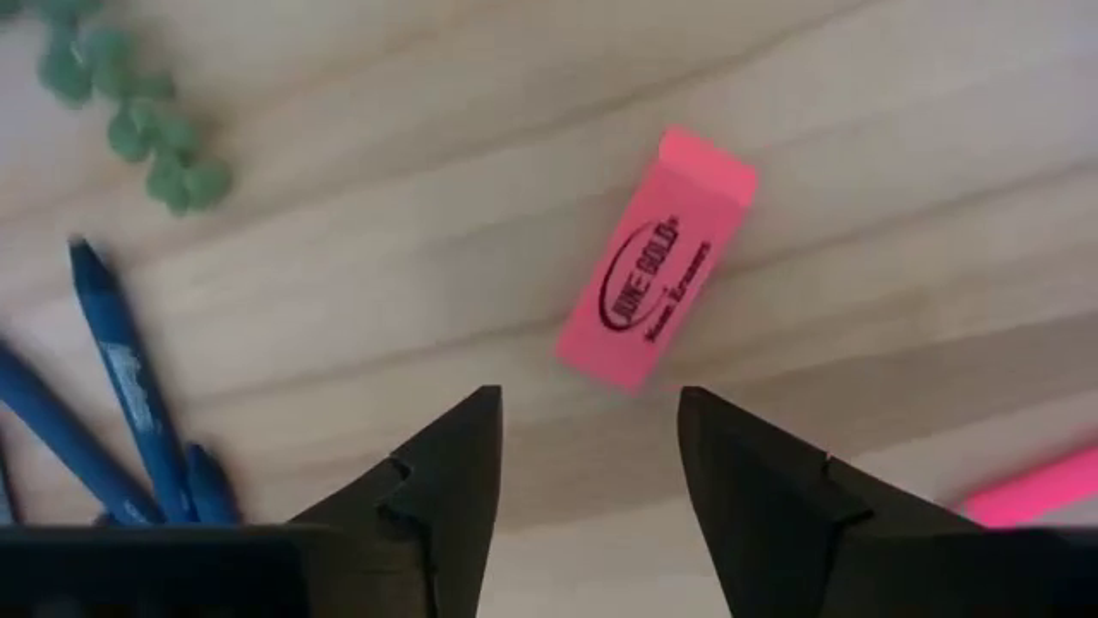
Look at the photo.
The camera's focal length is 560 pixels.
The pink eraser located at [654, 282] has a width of 0.020 m.
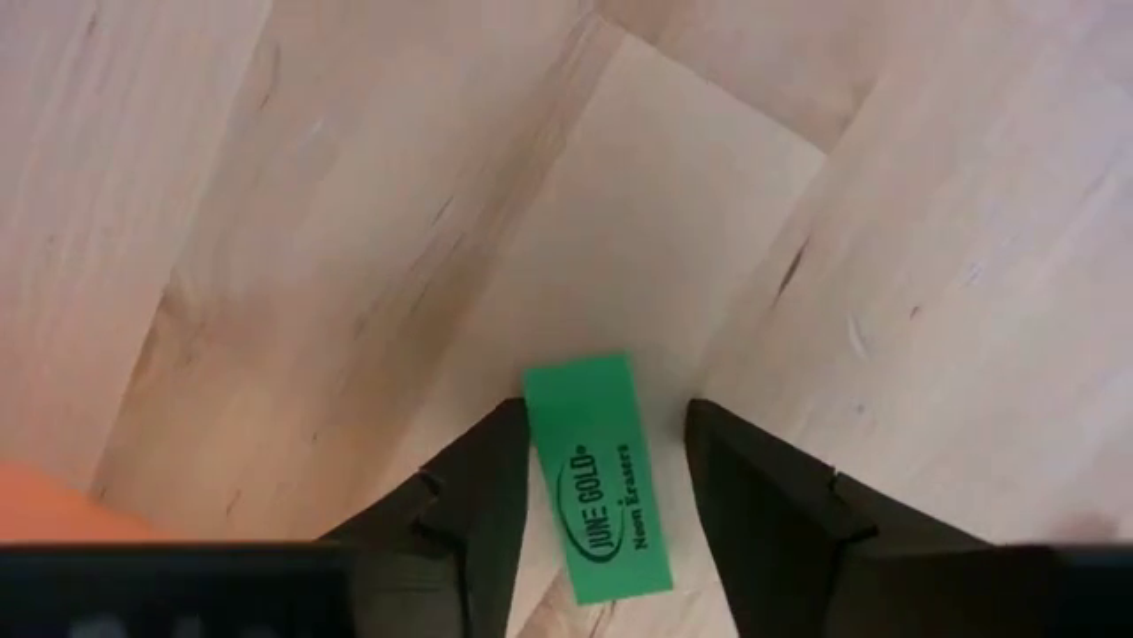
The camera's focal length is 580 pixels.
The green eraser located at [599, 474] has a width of 0.018 m.
